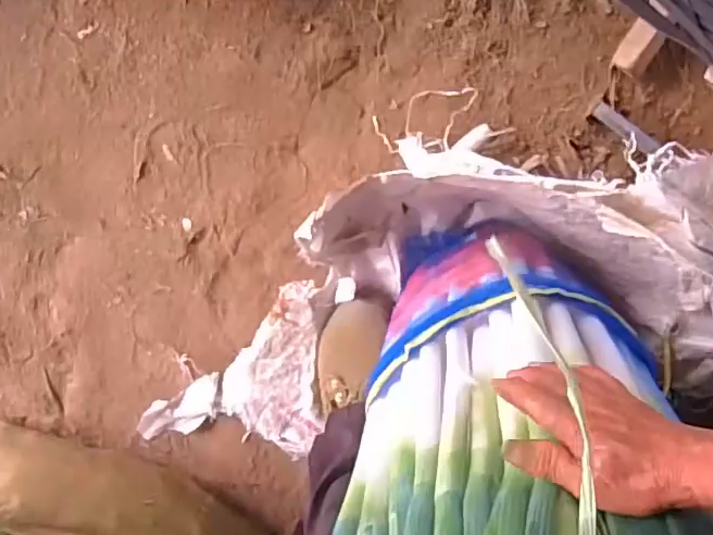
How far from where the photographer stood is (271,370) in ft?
2.879

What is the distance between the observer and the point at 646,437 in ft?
1.219

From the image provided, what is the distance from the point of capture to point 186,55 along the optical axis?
0.738 metres

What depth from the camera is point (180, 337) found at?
0.878 meters

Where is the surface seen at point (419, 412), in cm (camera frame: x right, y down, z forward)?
(5.5, 12.7, 57.7)

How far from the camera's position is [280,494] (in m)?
0.959

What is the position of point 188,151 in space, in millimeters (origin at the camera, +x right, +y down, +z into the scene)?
(-204, -145, 792)

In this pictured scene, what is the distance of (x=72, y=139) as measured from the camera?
0.777 meters

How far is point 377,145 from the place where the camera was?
0.775 meters

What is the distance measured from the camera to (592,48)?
2.320 feet

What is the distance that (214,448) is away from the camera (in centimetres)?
94.7
